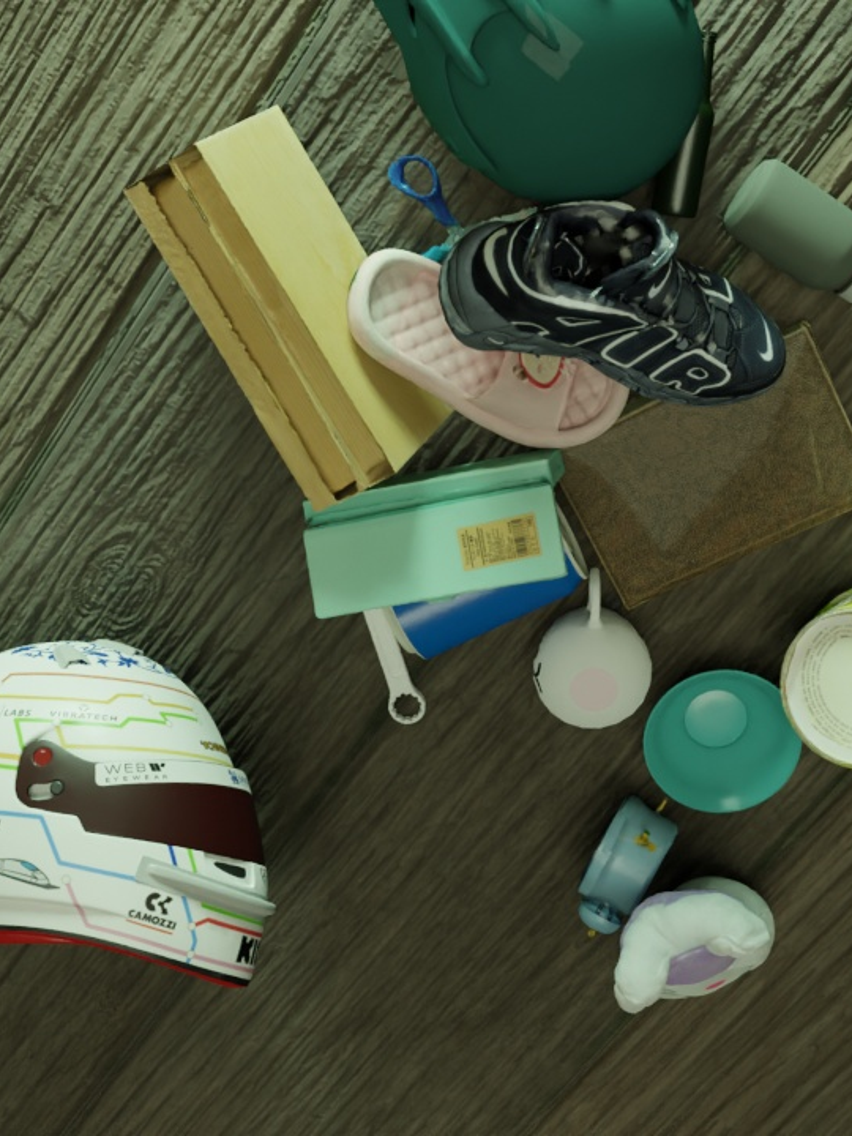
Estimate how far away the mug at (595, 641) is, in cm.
110.4
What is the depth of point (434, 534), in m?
1.005
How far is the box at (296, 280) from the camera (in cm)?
99.7
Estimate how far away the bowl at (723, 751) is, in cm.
114.0
